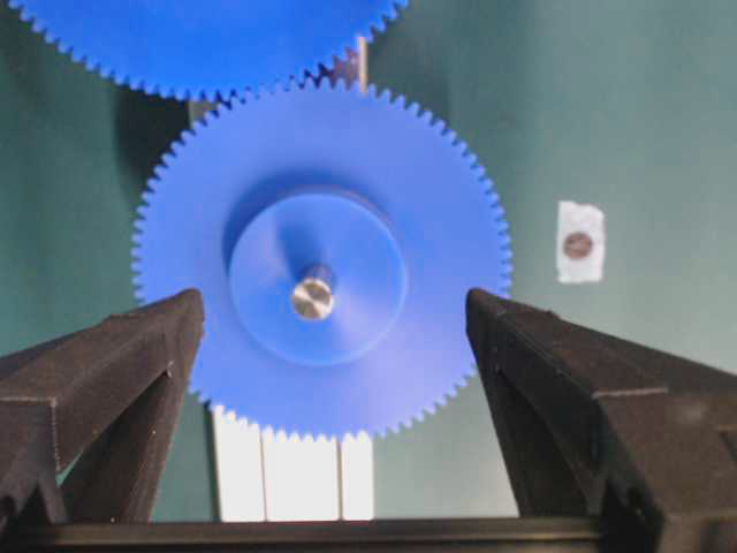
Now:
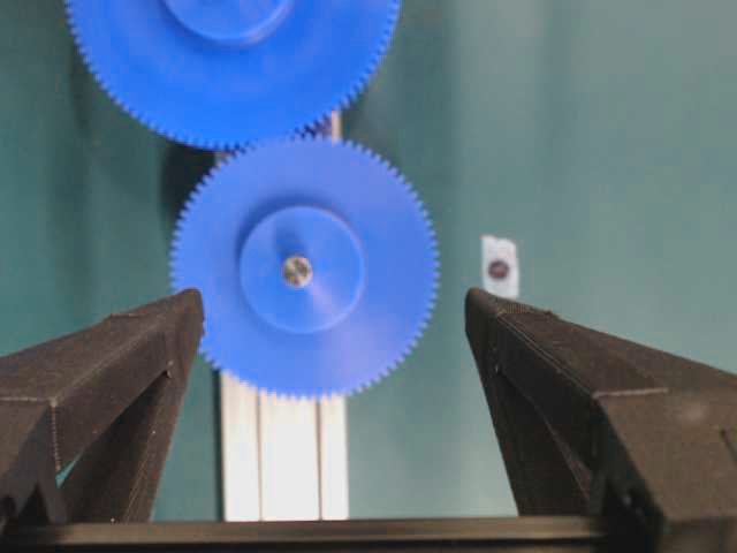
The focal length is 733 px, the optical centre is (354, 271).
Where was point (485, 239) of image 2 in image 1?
[563, 204]
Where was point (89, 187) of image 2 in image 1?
[20, 136]
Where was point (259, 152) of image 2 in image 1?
[253, 108]
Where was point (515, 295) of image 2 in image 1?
[598, 278]
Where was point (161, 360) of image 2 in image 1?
on the gripper
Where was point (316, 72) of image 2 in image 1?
out of view
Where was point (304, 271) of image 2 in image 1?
[323, 295]
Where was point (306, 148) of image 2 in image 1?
[322, 101]
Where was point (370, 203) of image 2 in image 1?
[415, 183]
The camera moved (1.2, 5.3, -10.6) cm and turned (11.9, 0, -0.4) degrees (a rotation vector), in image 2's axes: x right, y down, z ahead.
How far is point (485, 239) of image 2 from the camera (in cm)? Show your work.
Same point in image 1: (563, 204)
Lens distortion: small
With the camera's turn undone = (563, 204) rotated by (-11.9, 0, 0.4) degrees = (564, 358)
Shift in y = 358 - 239 = 119 px
Pixels from centre = 358 - 271 = 87 px
Depth = (focal length * move down - pixels from centre * move ahead) / shift = (733 * 5.3 - 87 * (-10.6)) / 119 = (3884.9 - (-922.2)) / 119 = 4807.1 / 119 = 40.4 cm
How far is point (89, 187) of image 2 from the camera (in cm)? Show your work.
Same point in image 1: (20, 136)
Lens distortion: small
With the camera's turn undone = (20, 136) rotated by (-11.9, 0, 0.4) degrees = (26, 287)
Shift in y = 287 - 187 = 100 px
Pixels from centre = 287 - 271 = 16 px
Depth = (focal length * move down - pixels from centre * move ahead) / shift = (733 * 5.3 - 16 * (-10.6)) / 100 = (3884.9 - (-169.6)) / 100 = 4054.5 / 100 = 40.5 cm
